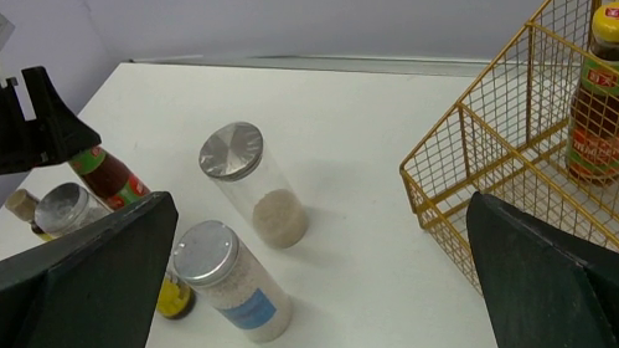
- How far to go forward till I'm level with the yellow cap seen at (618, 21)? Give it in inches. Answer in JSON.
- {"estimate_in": 7.8}
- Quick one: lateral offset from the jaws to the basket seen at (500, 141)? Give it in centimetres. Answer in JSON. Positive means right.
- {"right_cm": 14.3}
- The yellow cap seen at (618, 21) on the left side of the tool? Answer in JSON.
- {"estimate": false}
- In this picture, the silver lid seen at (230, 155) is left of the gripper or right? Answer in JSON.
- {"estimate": "left"}
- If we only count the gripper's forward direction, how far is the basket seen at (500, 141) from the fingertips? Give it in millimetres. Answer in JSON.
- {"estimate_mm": 167}
